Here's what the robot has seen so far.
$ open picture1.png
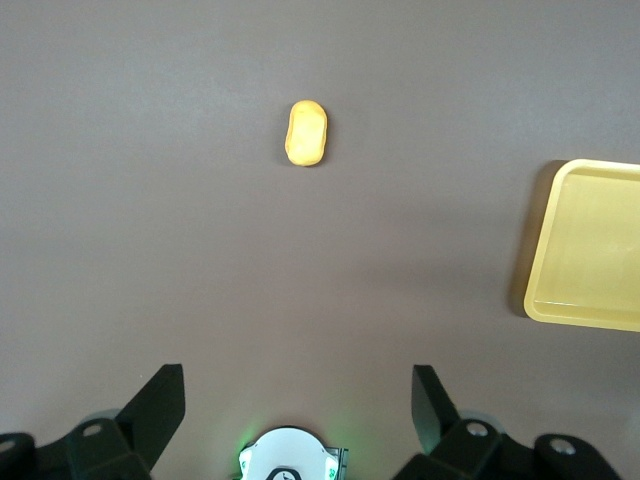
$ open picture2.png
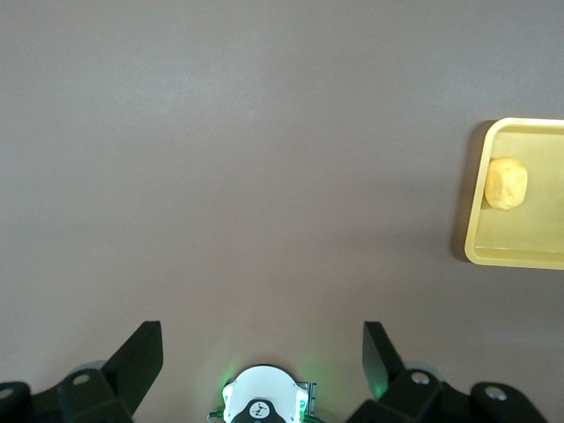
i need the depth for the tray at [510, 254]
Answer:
0.635 m
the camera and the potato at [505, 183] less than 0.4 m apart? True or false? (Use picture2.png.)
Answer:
false
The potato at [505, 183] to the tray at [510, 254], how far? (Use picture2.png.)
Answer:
0.152 m
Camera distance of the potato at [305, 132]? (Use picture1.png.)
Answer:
0.549 m
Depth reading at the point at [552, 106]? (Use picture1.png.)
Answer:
0.574 m
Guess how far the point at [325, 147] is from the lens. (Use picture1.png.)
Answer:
0.602 m
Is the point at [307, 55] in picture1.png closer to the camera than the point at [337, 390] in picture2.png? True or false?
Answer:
true
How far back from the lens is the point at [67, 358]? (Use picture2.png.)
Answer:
0.768 m
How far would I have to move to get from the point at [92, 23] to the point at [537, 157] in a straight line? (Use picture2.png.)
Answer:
0.817 m
